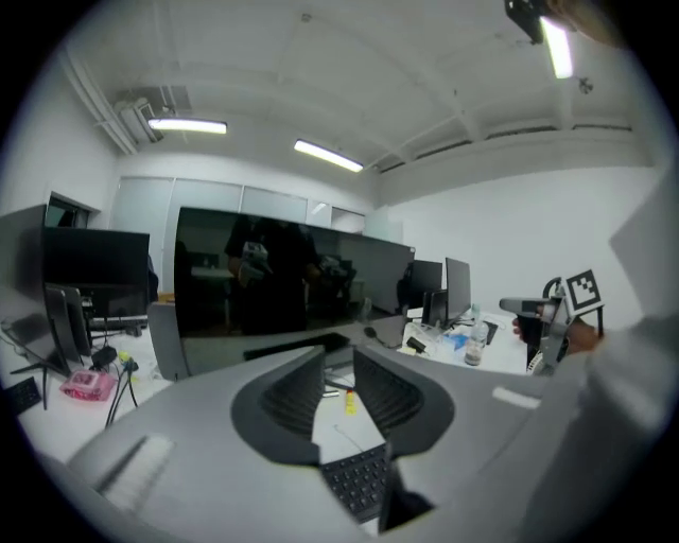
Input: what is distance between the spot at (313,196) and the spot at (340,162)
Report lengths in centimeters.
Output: 84.0 centimeters
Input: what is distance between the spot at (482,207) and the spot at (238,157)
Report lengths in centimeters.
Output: 391.9 centimeters
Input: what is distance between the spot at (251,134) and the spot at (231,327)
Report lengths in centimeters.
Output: 341.7 centimeters
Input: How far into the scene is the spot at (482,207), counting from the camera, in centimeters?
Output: 179.0 centimeters
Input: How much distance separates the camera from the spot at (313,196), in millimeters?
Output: 2866 millimeters
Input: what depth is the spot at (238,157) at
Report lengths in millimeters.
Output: 2087 millimeters
